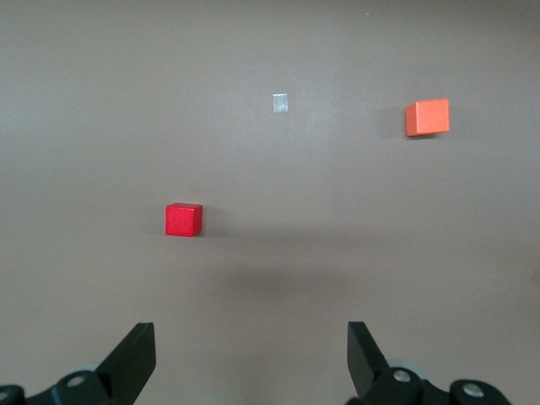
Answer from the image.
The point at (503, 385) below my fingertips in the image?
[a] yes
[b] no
a
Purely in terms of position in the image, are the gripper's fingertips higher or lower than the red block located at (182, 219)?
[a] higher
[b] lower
b
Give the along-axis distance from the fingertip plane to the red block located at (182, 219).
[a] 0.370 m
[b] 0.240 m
a
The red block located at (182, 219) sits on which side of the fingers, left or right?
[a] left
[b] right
a
